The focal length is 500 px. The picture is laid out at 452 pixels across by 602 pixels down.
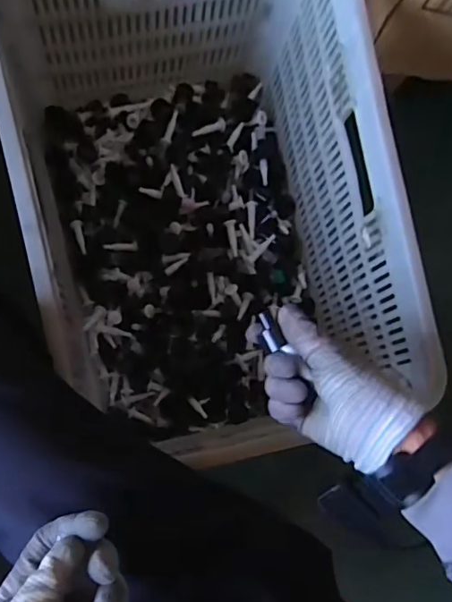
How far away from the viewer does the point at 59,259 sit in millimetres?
823

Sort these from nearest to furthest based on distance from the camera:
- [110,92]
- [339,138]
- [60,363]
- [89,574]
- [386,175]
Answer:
[89,574] < [60,363] < [386,175] < [339,138] < [110,92]

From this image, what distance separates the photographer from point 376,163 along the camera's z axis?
646mm

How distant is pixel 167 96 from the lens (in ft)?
3.044

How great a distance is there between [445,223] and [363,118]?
743 millimetres

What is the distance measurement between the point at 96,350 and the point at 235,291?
0.248 meters

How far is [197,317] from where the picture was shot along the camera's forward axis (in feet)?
2.801

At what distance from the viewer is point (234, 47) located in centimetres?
91.9

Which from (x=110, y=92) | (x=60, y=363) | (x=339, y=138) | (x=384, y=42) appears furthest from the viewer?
(x=110, y=92)

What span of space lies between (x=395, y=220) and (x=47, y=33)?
0.528 metres

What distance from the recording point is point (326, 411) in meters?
0.402

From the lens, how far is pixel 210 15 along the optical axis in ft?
2.703

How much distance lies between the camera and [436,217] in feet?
4.337

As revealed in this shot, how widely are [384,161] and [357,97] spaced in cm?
8.7

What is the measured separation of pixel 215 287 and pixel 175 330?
96 millimetres

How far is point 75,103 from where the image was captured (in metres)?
0.900

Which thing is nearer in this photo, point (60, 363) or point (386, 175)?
point (60, 363)

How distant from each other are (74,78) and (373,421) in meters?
0.728

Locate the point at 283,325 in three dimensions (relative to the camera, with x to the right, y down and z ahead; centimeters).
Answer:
(4.5, 2.4, 43.0)

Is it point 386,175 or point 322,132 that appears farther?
point 322,132

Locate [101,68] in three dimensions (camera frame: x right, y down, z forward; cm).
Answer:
(-19.7, -34.1, 85.5)

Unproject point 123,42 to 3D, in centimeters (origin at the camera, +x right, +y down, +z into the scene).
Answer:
(-15.5, -35.7, 81.6)
